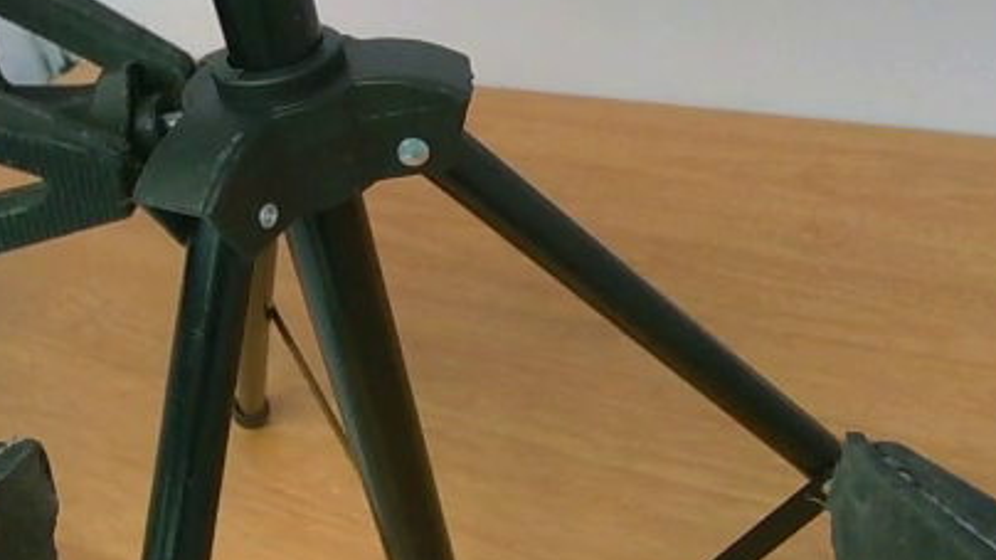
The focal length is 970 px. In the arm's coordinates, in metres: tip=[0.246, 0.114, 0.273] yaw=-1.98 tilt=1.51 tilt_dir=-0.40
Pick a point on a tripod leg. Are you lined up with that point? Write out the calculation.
Tripod leg: at (334, 245)
Going straight down, the gripper lands: below the picture
Gap right in the picture ≈ -0.030 m
Gap up in the picture ≈ 0.104 m
Picture right, in the arm's axes = (cos(yaw), sin(yaw)) = (cos(-1.98), sin(-1.98)) = (-0.398, -0.917)
Picture up, in the arm's axes = (-sin(yaw), cos(yaw)) = (0.917, -0.398)
Move = gap right × picture right + gap up × picture up = -0.030 × (-0.398, -0.917) + 0.104 × (0.917, -0.398) = (0.107, -0.014) m
Goal = tip + move = (0.246, 0.114) + (0.107, -0.014) = (0.353, 0.100) m
Length of the move = √(0.107² + (-0.014)²) = 0.108 m
Lined up (within 0.02 m)? 0.108 ≥ 0.02, so no
